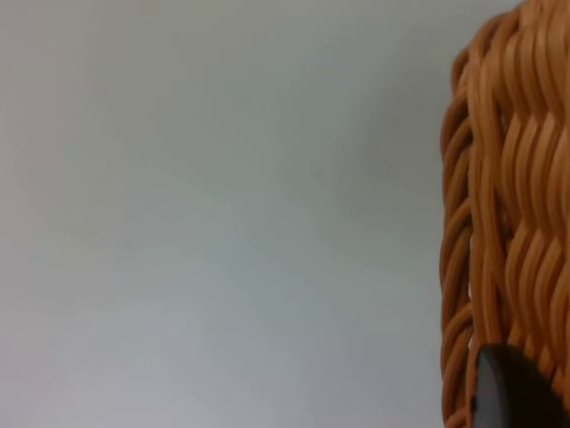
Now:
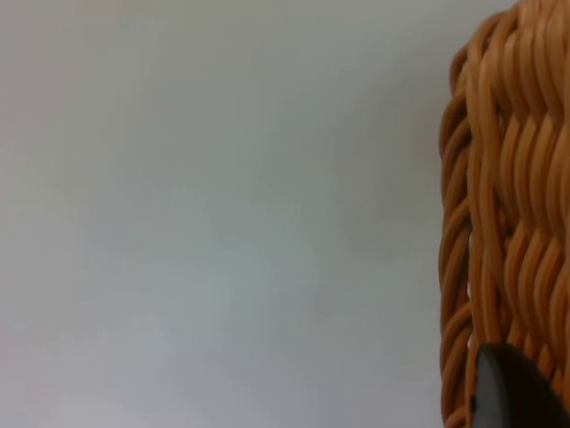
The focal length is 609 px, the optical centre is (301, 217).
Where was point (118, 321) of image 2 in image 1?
[76, 277]
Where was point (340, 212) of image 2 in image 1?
[266, 141]
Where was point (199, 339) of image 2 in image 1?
[157, 280]
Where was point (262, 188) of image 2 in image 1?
[185, 133]
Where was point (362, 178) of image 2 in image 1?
[280, 106]
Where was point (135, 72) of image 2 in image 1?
[37, 48]
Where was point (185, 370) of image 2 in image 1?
[150, 309]
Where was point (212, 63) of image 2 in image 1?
[110, 26]
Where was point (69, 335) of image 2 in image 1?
[33, 297]
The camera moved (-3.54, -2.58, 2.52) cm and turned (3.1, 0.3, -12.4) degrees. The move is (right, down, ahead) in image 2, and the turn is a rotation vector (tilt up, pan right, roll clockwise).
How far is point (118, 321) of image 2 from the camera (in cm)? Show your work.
In image 1: (76, 277)
Lens distortion: small
Corrected for the turn = (76, 277) rotated by (-3.1, -0.3, 12.4) degrees = (60, 260)
Shift in y = 260 - 321 = -61 px
Pixels from centre = 260 - 217 = 43 px
Depth = (focal length * move down - pixels from centre * move ahead) / shift = (609 * (-2.58) - 43 * 2.52) / (-61) = (-1571.22 - 108.36) / (-61) = -1679.58 / (-61) = 27.5 cm
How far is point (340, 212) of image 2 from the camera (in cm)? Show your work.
In image 1: (266, 141)
Lens distortion: small
Corrected for the turn = (266, 141) rotated by (-3.1, -0.3, 12.4) degrees = (277, 168)
Shift in x = 277 - 340 = -63 px
Pixels from centre = 277 - 301 = -24 px
Depth = (focal length * move right - pixels from centre * move ahead) / shift = (609 * (-3.54) - (-24) * 2.52) / (-63) = (-2155.86 - (-60.48)) / (-63) = -2095.38 / (-63) = 33.3 cm
